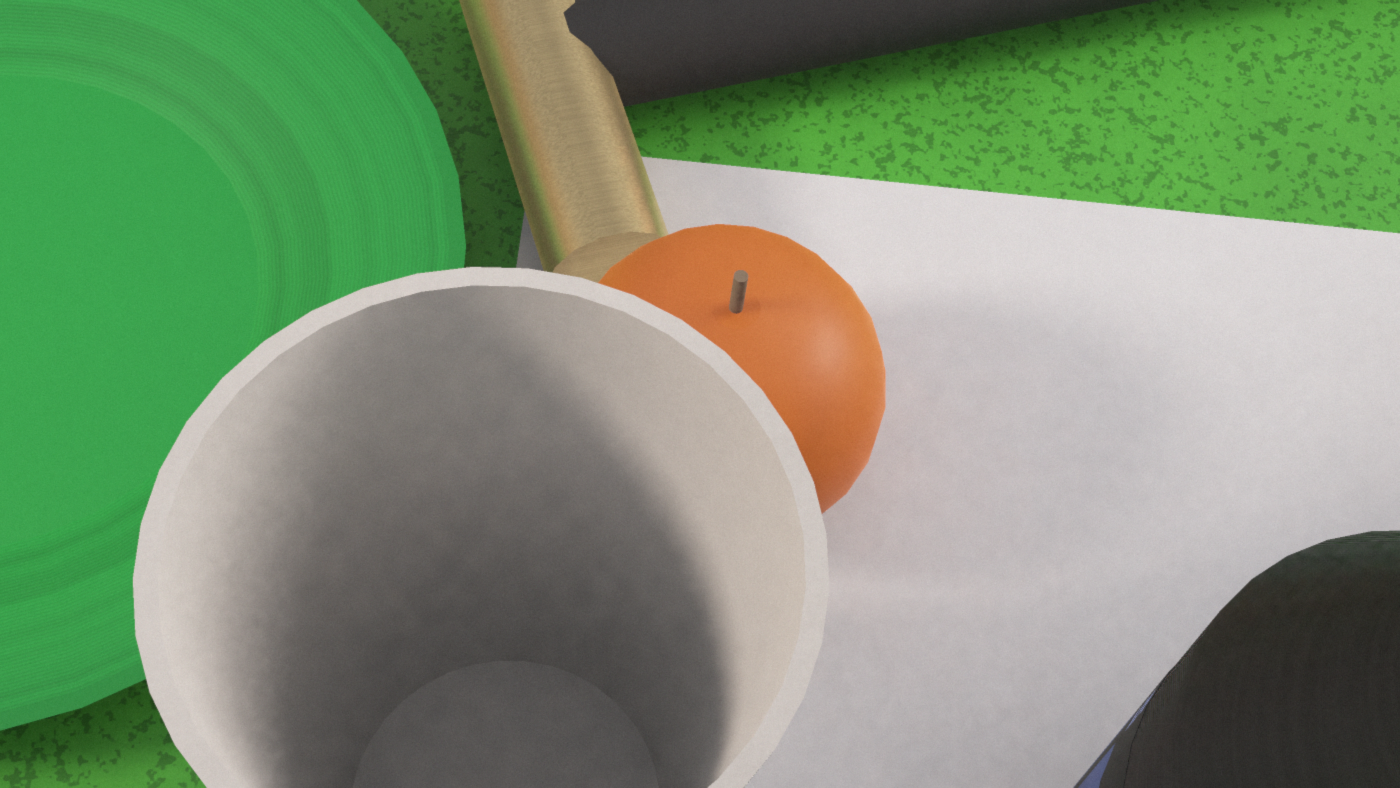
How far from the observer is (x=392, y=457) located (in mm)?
277

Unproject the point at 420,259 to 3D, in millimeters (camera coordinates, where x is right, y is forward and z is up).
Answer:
(-56, 367, 27)

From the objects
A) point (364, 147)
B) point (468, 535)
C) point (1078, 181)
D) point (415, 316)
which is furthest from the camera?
point (1078, 181)

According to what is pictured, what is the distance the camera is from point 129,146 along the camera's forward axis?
39.2cm

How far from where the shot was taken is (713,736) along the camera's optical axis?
0.930ft

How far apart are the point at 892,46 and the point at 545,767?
0.587 feet

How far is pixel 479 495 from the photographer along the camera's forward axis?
293 millimetres

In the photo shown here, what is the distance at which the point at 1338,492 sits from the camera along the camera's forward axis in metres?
0.373

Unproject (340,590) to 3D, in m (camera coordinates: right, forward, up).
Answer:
(-0.057, 0.292, -0.031)

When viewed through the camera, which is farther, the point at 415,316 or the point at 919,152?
the point at 919,152

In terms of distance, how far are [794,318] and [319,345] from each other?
9.9 cm

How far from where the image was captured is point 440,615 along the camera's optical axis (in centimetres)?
32.0

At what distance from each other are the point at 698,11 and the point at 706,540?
15.7 cm

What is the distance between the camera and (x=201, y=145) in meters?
0.393

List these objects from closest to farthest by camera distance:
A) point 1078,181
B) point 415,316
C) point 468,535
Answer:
1. point 415,316
2. point 468,535
3. point 1078,181

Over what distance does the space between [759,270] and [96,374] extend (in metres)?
0.138

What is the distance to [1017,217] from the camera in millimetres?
401

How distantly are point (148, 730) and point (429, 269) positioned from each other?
4.06 inches

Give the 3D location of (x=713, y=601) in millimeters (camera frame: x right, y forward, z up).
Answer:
(2, 279, -32)

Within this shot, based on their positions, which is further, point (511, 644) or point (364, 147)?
point (364, 147)

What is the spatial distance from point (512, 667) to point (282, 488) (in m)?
0.089

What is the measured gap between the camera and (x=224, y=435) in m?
0.241
